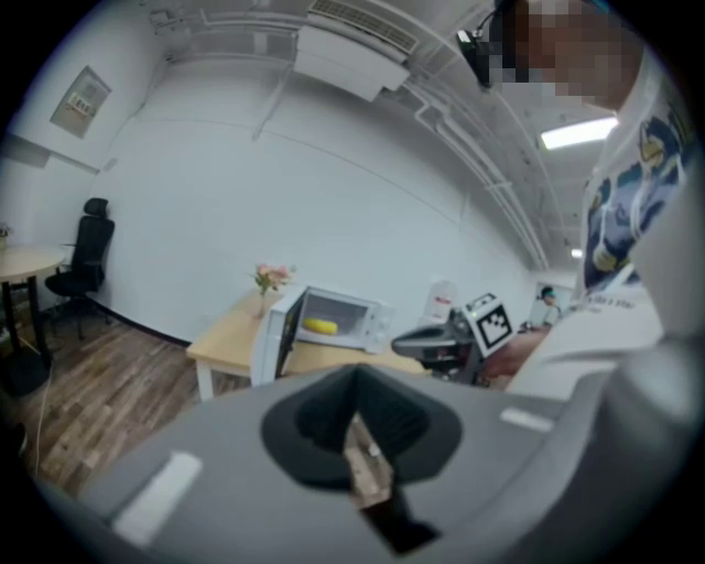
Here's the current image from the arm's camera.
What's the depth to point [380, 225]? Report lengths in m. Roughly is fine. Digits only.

1.6

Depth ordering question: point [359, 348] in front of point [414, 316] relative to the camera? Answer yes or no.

yes

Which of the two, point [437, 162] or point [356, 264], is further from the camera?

point [437, 162]

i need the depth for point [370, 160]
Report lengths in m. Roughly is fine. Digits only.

1.5

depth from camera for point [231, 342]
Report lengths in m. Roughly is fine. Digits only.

0.5

